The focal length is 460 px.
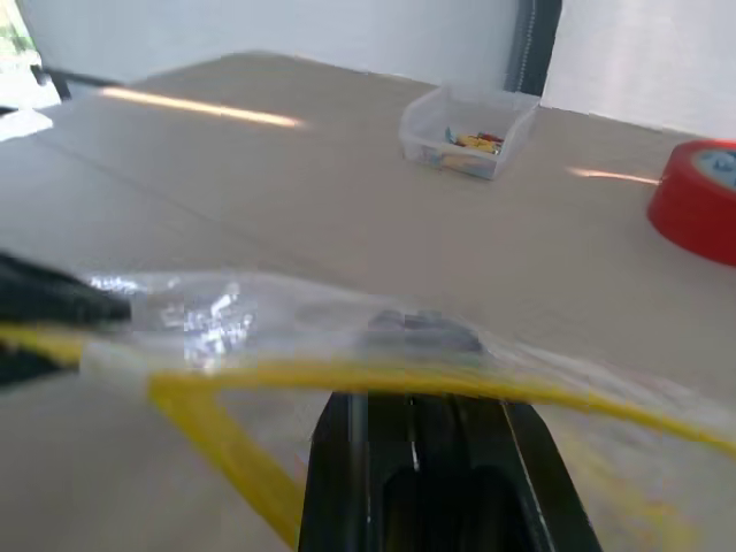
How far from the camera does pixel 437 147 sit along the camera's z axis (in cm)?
39.4

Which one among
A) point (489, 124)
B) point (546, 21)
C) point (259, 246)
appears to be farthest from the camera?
point (546, 21)

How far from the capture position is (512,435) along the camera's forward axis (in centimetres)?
6.5

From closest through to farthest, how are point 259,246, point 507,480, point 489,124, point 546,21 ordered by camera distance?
point 507,480
point 259,246
point 489,124
point 546,21

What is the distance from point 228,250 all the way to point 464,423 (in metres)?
0.26

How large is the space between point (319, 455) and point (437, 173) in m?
0.36

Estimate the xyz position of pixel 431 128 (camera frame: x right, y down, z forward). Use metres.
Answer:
(0.066, -0.141, 0.427)

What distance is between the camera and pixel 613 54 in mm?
633

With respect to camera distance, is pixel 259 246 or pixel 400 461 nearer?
pixel 400 461

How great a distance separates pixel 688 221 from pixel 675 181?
3.3 centimetres

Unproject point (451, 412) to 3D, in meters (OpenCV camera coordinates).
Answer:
(0.013, 0.020, 0.067)

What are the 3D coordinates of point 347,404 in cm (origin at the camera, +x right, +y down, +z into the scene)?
(-0.2, 2.0, 6.9)

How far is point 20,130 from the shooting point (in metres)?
0.46

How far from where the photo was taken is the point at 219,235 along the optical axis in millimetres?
312

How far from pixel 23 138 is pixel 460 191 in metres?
0.43

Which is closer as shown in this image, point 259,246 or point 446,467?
point 446,467

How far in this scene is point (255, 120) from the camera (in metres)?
0.49

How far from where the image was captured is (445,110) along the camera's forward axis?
17.45 inches

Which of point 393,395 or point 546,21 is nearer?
point 393,395

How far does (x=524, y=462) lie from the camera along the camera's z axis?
0.201ft

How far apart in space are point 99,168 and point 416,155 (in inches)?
11.01

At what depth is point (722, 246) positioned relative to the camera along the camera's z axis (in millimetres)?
302
